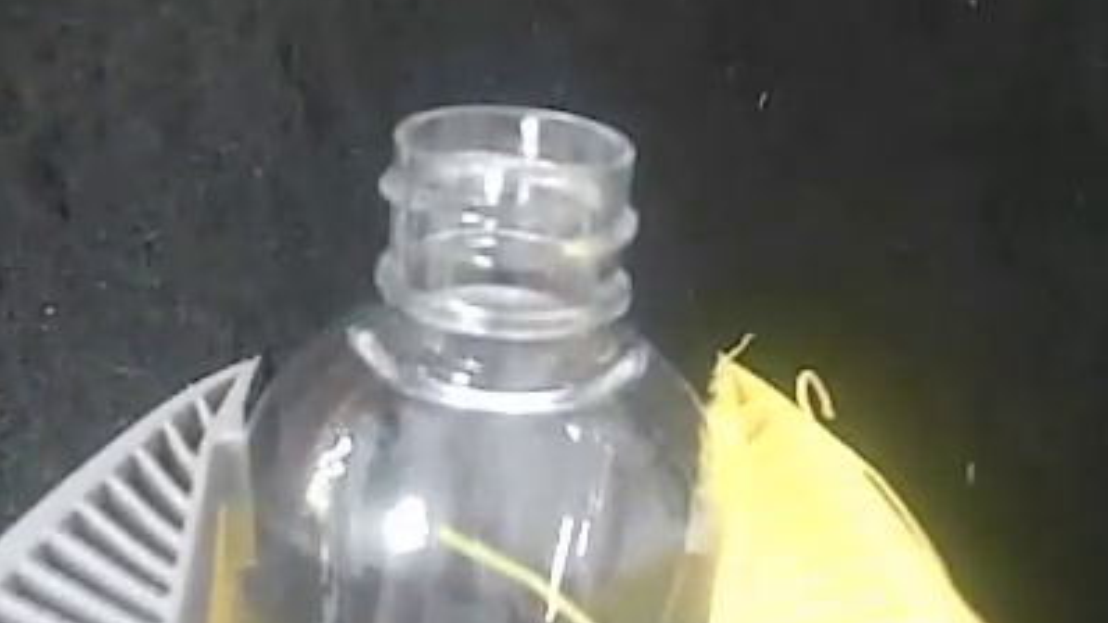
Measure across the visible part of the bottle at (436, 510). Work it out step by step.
Real size ≈ 3.9 cm
Edge pixels: (238, 504), (700, 520)
Size in pixels = √((700 - 238)² + (520 - 504)²) = 462 px
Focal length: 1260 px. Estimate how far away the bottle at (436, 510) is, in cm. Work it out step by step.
Distance = focal length · real size / size in pixels = 1260 · 3.9 / 462 = 10.6 cm
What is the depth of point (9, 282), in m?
0.158
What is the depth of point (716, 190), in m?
0.157
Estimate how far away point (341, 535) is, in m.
0.104
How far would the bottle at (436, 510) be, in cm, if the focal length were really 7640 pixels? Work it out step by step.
Distance = focal length · real size / size in pixels = 7640 · 3.9 / 462 = 64.5 cm
